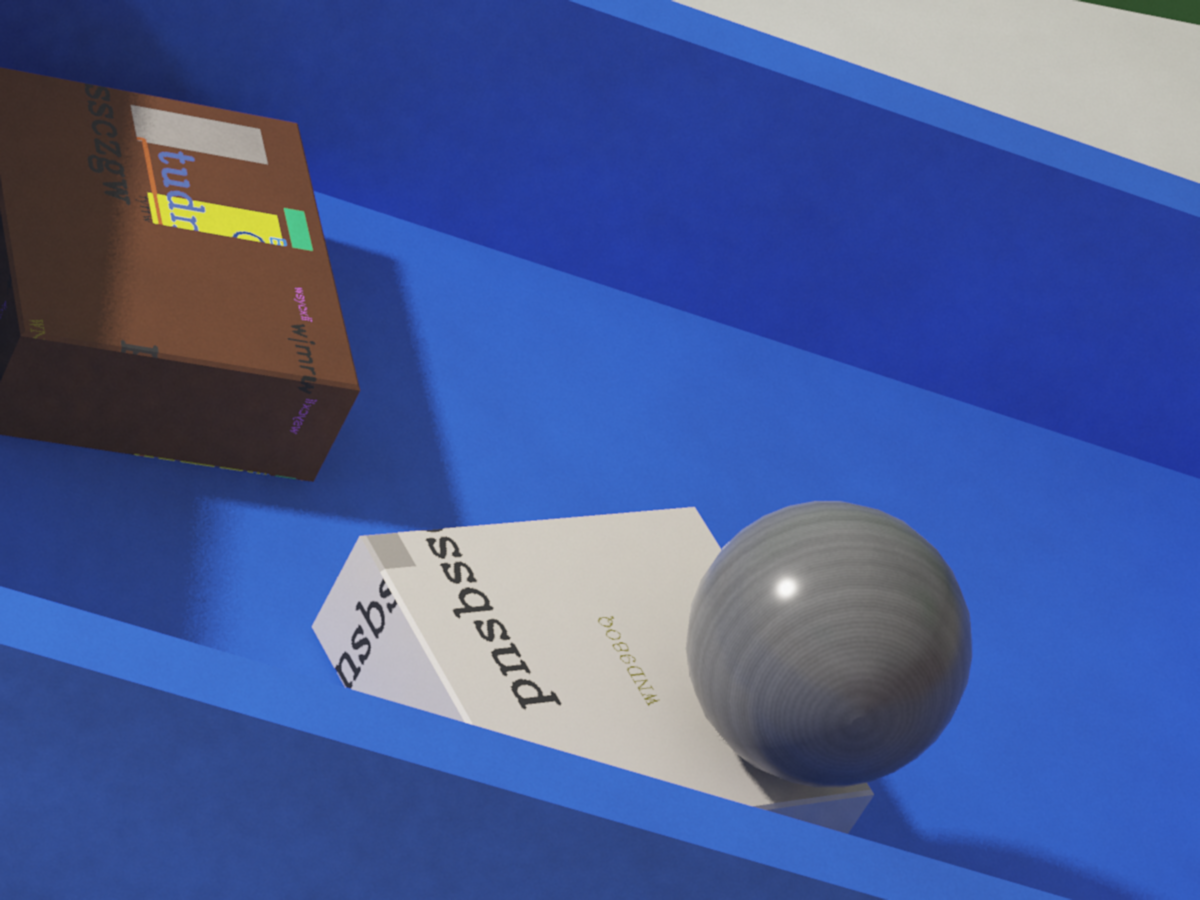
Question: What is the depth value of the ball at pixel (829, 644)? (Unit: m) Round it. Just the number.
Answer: 0.81

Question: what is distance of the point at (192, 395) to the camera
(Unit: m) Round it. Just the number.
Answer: 0.88

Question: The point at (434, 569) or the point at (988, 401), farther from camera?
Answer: point at (988, 401)

